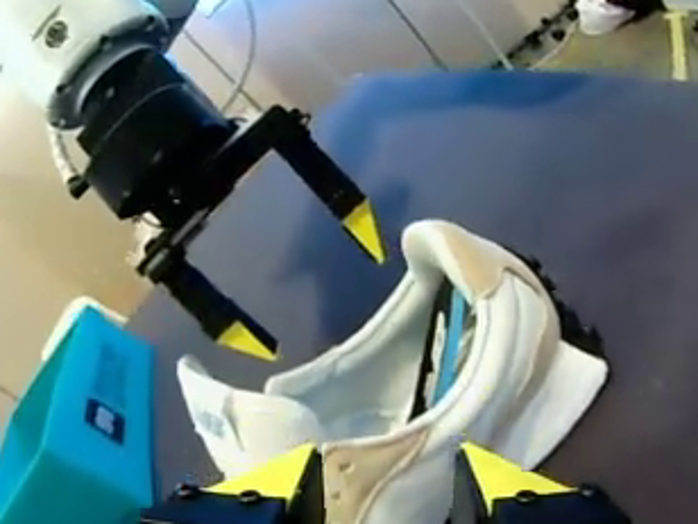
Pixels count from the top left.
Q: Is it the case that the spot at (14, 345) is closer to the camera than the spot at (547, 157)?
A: no
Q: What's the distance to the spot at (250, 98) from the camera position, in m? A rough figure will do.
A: Looks like 2.1 m.
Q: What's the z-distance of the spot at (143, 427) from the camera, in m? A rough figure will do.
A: It's roughly 0.6 m from the lens.
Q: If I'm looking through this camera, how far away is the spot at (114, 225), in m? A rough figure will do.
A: 2.4 m or so.
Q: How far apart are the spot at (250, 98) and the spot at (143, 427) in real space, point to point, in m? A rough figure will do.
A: It's about 1.9 m.
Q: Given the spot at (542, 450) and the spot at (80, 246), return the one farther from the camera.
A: The spot at (80, 246) is the farther one.
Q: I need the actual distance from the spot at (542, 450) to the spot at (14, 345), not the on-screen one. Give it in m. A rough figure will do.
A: Around 2.6 m, point to point.
